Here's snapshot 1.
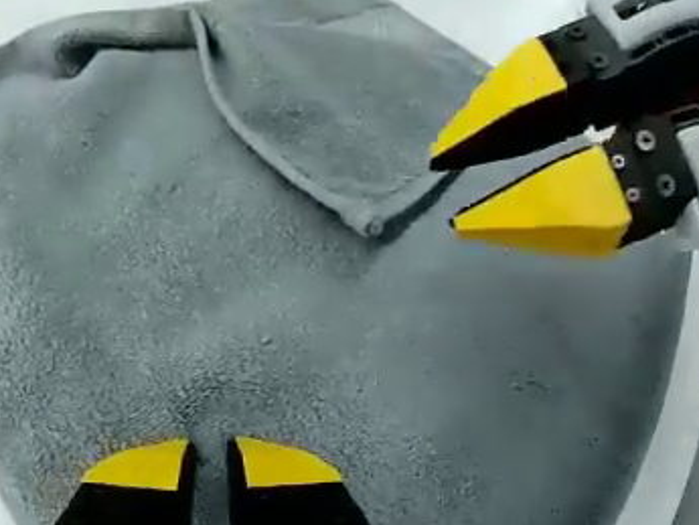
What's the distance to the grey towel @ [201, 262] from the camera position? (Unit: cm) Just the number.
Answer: 13.9
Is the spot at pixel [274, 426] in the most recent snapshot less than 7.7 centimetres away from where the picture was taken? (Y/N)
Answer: N
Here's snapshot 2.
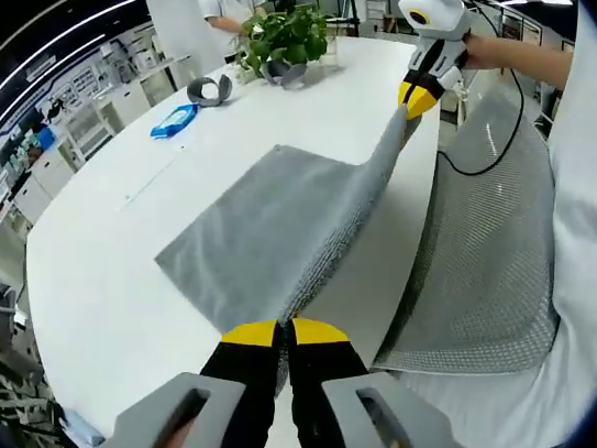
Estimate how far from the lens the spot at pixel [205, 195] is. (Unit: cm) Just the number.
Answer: 42.0
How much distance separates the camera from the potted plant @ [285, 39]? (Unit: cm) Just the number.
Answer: 61.1
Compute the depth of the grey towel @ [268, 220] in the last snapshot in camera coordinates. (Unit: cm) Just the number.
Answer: 36.1
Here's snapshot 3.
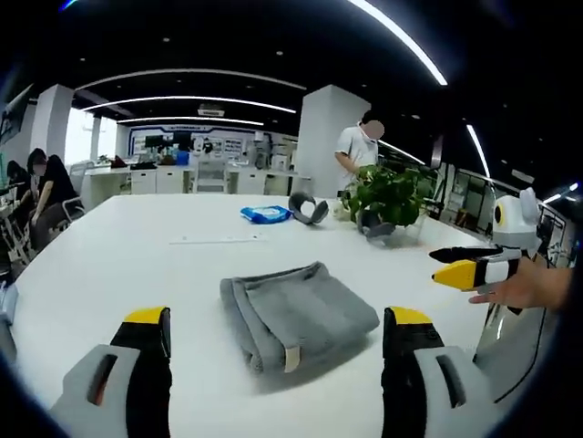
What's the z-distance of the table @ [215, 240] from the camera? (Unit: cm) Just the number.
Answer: 49.7
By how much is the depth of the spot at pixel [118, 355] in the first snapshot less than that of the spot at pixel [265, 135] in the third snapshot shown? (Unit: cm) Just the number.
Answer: 575.3
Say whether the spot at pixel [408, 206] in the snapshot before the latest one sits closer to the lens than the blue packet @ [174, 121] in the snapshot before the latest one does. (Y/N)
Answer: Y
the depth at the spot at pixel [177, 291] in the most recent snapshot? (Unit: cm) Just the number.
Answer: 28.1
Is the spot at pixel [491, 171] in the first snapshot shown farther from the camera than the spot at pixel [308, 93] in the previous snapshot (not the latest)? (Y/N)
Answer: N
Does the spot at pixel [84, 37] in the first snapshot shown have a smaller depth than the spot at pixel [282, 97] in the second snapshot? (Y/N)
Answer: Y
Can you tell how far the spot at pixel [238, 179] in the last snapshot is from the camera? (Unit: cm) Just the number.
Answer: 274.6
